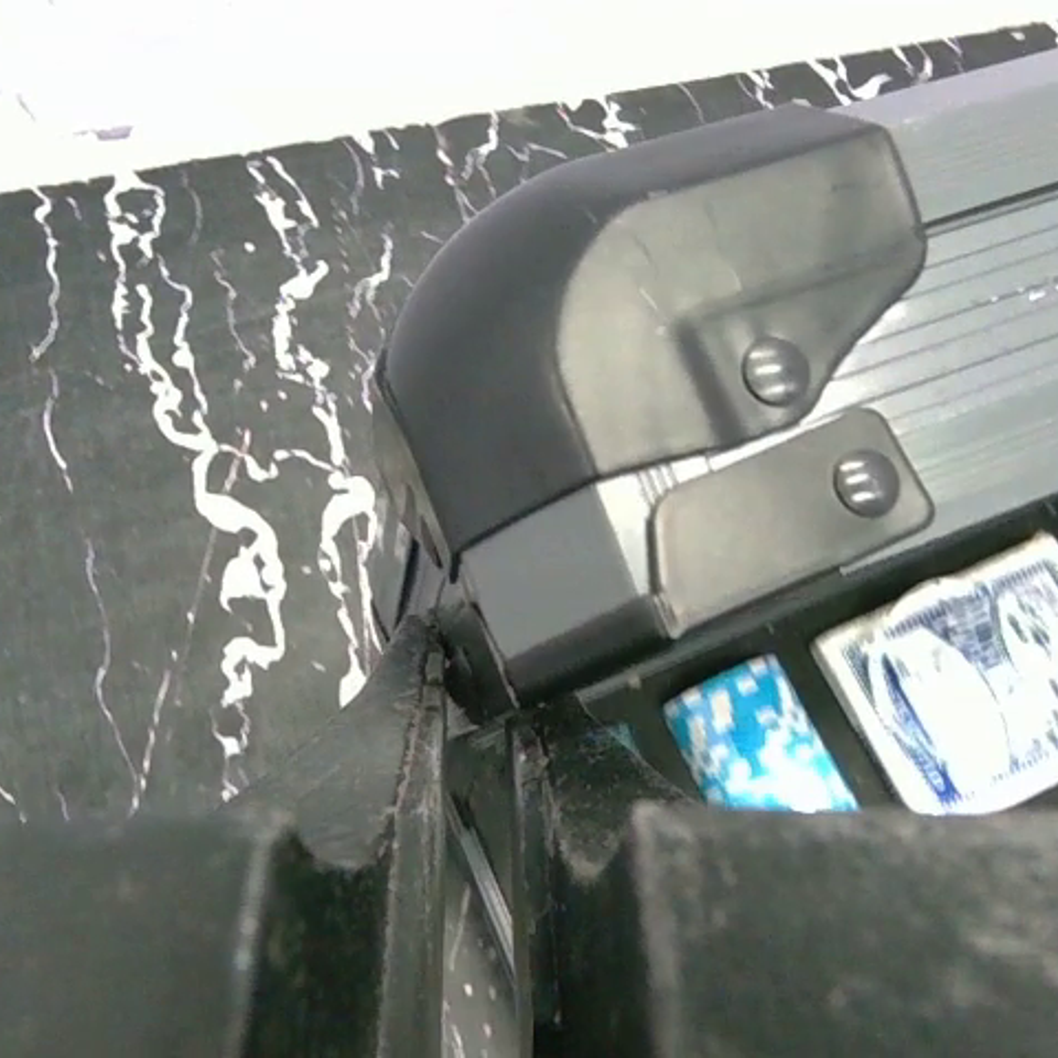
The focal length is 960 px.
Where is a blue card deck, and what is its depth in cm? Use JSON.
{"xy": [997, 693], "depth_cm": 28.2}
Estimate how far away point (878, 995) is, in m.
0.030
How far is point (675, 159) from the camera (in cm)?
9.3
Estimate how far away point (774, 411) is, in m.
0.087
